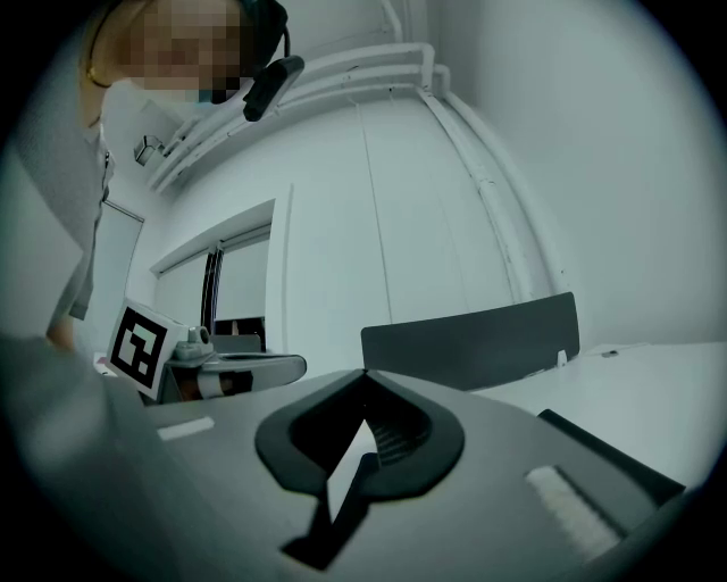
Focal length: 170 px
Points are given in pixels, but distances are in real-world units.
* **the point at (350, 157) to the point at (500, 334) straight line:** 1.131m
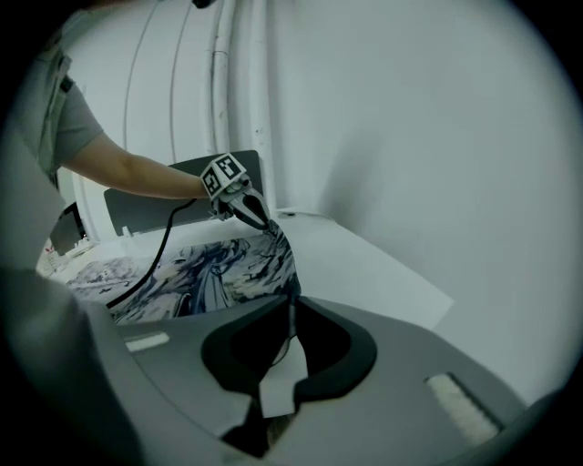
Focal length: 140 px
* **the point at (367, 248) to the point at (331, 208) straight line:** 0.293m
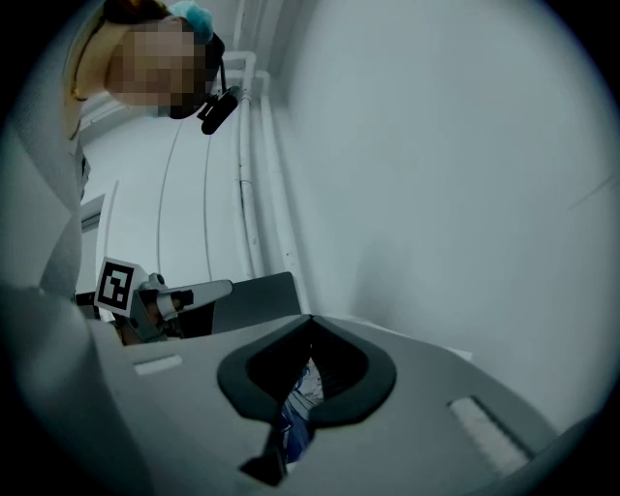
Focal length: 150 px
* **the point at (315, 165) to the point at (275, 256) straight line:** 0.576m
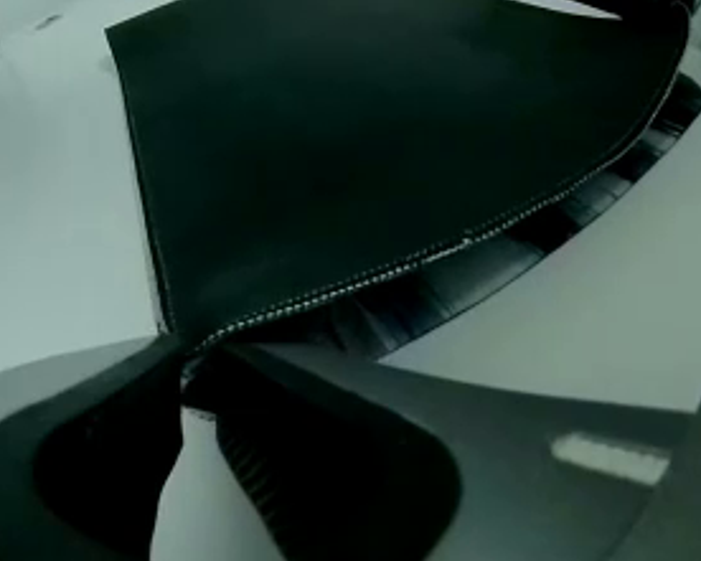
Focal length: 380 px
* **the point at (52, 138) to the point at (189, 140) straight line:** 0.144m
